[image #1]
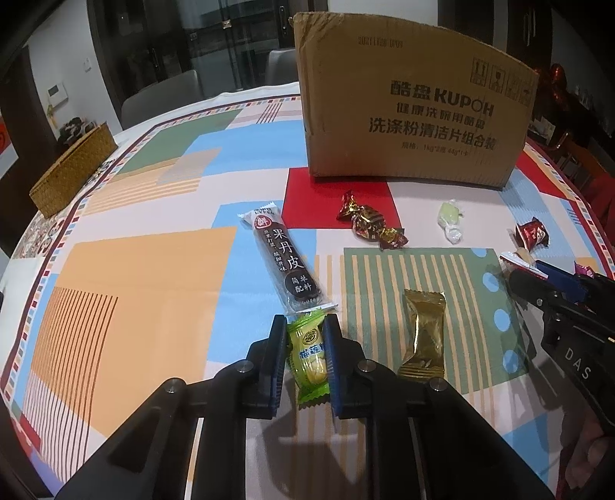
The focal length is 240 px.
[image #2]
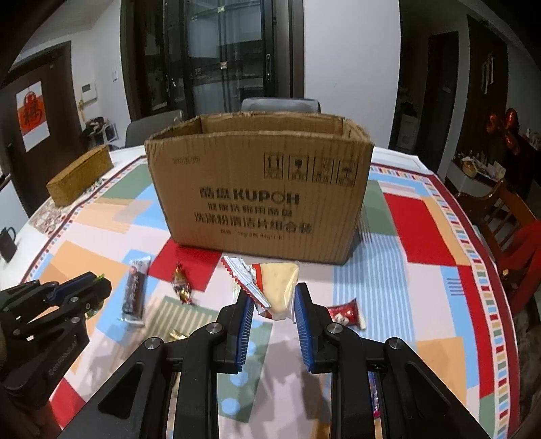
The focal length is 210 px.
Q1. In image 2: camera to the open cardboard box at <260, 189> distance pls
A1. 19.4 cm.

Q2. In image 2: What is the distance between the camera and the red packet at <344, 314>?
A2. 18.3 cm.

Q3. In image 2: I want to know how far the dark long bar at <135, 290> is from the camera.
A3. 20.9 cm.

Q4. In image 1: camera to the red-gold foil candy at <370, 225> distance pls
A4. 15.8 cm.

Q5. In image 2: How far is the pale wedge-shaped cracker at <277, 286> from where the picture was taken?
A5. 12.2 cm.

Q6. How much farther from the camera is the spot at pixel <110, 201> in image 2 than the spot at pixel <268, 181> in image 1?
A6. 17.6 cm.

